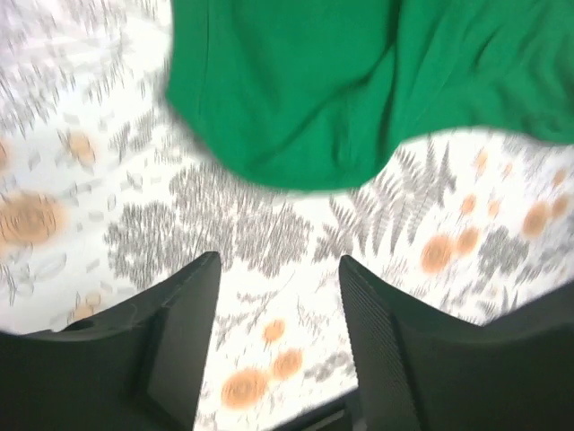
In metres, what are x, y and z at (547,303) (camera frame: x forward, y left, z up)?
(0.449, -0.346, -0.109)

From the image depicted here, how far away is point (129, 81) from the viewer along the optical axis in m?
0.199

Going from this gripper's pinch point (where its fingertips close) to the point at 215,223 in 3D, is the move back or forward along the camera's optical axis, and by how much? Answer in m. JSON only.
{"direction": "forward", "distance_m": 0.093}

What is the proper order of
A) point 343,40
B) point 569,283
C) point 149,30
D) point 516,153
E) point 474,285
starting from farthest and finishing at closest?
point 569,283 > point 474,285 > point 516,153 > point 343,40 > point 149,30

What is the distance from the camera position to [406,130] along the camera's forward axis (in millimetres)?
260

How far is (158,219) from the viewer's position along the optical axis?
22.6 cm

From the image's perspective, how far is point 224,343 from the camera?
271 millimetres

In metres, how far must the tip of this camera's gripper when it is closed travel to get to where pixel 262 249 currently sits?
0.113

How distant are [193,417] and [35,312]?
0.158 meters

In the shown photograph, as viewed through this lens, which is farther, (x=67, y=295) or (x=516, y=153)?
(x=516, y=153)

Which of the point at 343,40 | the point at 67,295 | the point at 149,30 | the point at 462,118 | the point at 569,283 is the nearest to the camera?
the point at 149,30

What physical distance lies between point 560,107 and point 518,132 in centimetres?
5.7

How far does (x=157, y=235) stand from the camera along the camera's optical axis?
0.229 meters

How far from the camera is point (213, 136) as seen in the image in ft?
0.712

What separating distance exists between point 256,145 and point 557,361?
21.0cm

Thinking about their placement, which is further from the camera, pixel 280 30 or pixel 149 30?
pixel 280 30

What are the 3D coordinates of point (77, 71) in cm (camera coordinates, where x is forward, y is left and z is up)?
(18.8, 10.9, 8.0)

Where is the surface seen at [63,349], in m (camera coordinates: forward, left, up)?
(0.045, 0.028, -0.017)

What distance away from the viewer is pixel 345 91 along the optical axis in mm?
244

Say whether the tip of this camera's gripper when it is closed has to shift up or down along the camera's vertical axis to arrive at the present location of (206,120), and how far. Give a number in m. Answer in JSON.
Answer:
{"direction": "up", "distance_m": 0.077}

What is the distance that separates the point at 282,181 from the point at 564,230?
1.257 ft

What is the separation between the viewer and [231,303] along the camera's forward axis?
264 millimetres

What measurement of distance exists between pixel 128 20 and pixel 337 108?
137 mm

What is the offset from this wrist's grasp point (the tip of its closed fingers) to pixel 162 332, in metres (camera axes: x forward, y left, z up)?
(-0.068, 0.026, -0.008)

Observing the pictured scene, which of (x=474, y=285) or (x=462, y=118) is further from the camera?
(x=474, y=285)

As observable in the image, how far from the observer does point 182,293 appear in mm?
98

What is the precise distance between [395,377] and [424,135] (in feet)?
0.853
